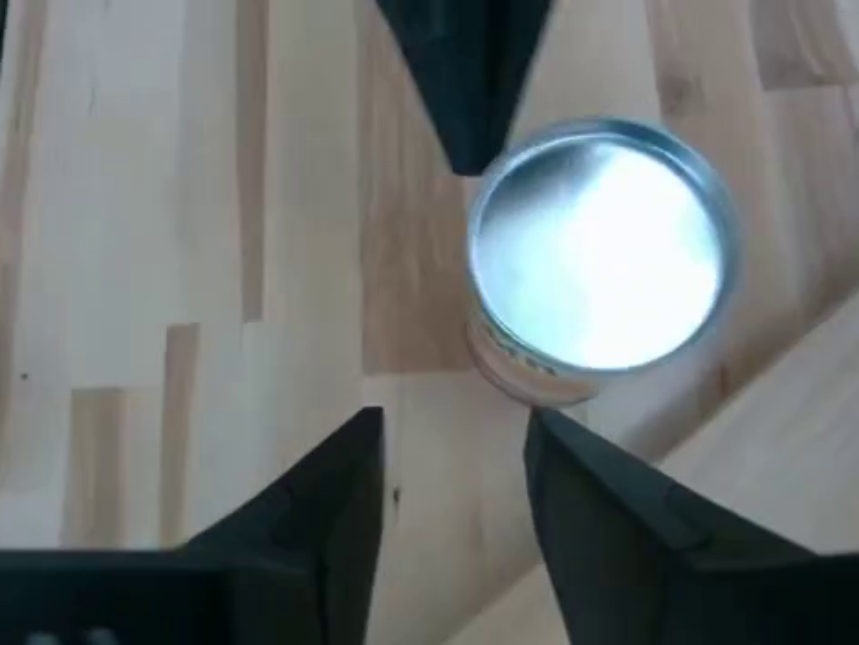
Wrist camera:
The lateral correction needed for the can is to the right.
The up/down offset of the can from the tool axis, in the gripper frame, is 2.4 cm up.
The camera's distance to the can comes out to 14.6 cm.
